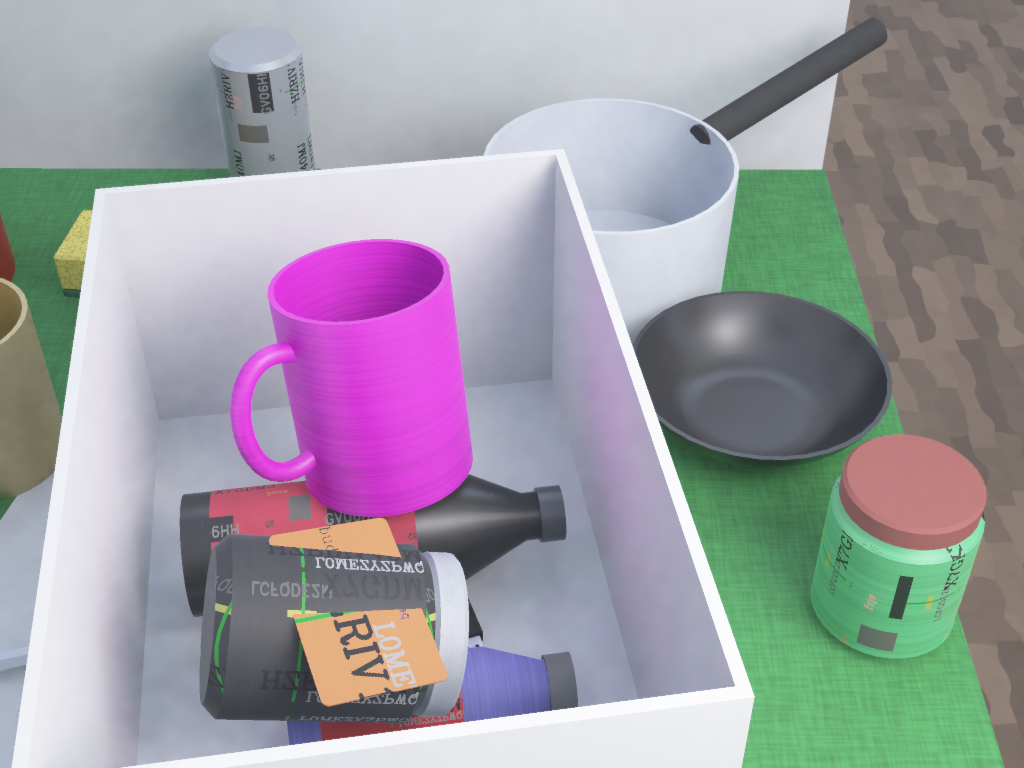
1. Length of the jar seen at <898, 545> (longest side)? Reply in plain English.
Somewhere around 12 cm.
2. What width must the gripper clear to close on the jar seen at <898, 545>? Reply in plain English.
Maybe 7 cm.
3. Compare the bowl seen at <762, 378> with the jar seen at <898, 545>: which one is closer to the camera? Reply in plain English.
The jar, it seems.
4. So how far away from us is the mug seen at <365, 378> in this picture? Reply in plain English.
64 cm.
